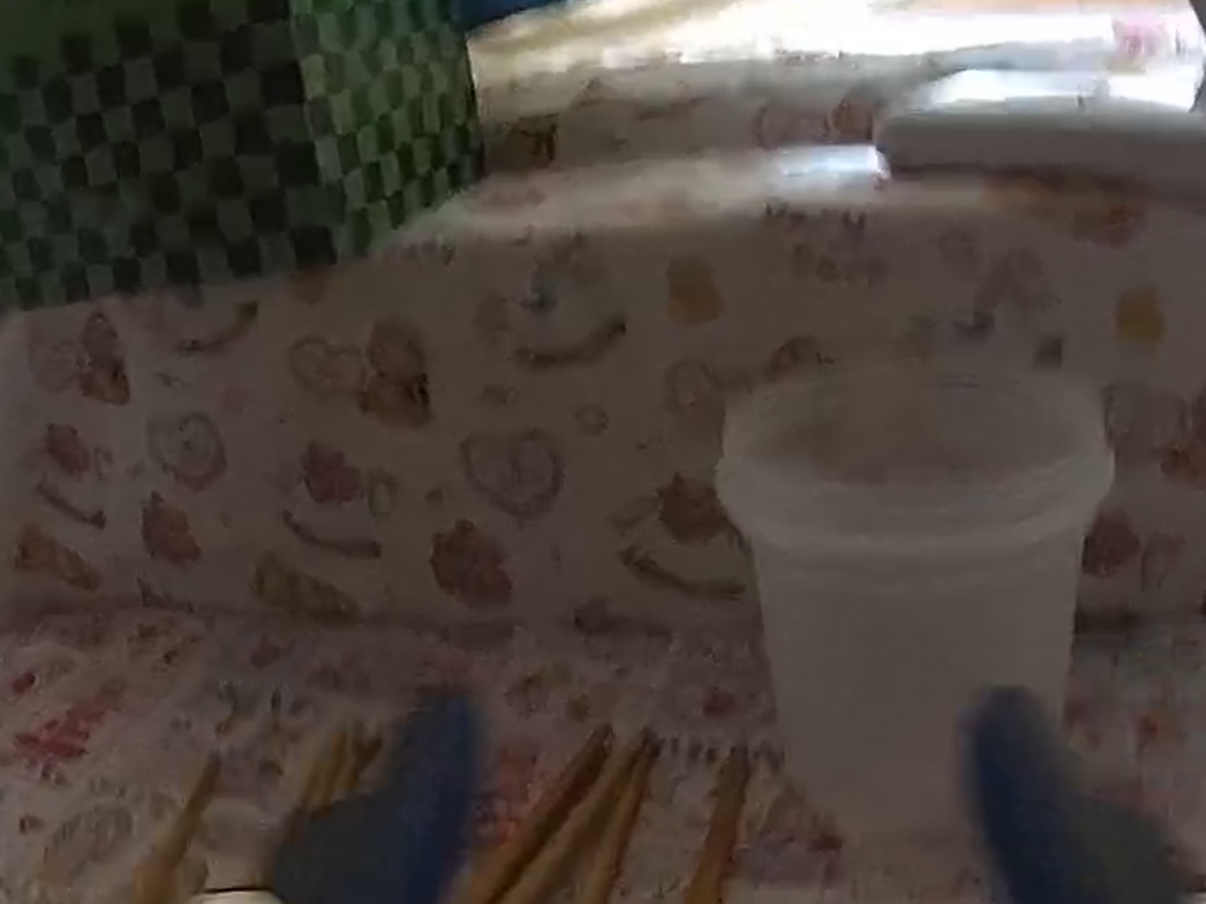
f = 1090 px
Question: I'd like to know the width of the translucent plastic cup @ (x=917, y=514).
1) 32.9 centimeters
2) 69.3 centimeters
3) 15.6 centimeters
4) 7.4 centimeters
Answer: 4

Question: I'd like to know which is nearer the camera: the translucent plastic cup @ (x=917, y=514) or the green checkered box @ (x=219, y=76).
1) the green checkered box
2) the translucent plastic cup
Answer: 2

